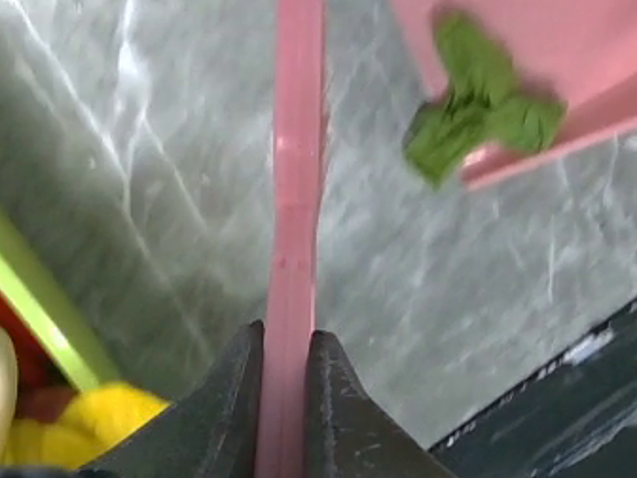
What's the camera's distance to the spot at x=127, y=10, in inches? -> 12.1
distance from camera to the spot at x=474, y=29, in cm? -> 32.4
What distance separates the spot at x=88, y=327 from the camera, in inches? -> 13.8
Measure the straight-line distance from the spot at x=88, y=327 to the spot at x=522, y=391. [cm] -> 23.7
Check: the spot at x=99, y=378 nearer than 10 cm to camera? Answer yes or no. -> no
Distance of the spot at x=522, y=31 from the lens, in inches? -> 13.0
